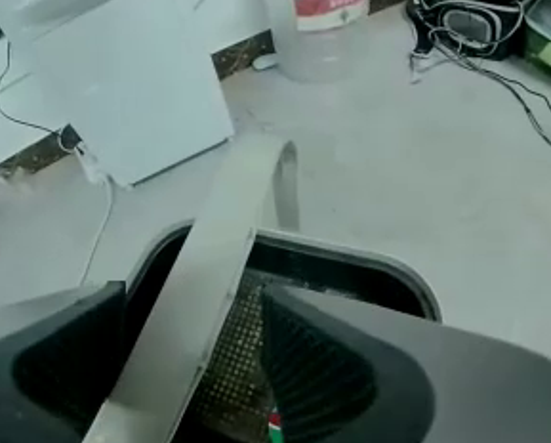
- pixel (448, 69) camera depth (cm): 70.3
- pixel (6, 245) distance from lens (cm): 56.8
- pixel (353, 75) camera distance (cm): 74.1
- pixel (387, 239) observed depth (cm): 51.5
